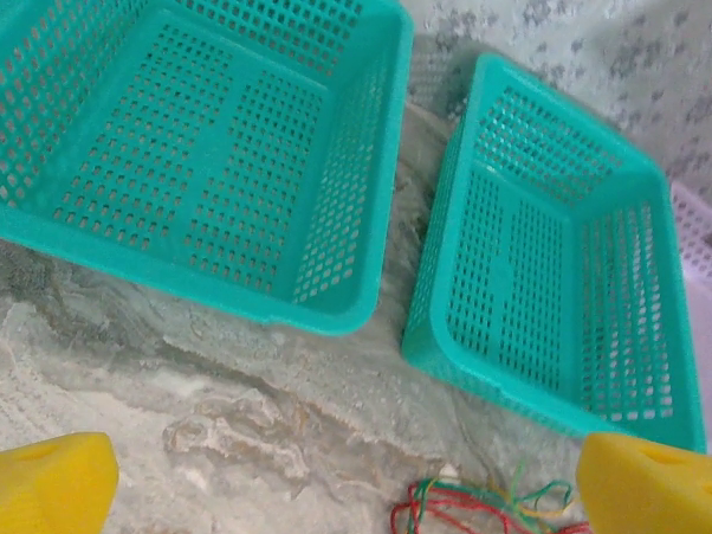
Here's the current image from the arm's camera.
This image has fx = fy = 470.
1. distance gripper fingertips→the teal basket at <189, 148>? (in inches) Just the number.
14.3
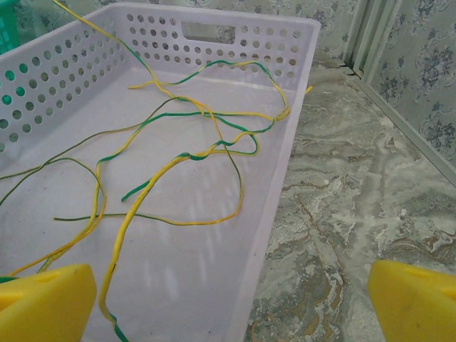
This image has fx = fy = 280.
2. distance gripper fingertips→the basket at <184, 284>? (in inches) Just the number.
3.8
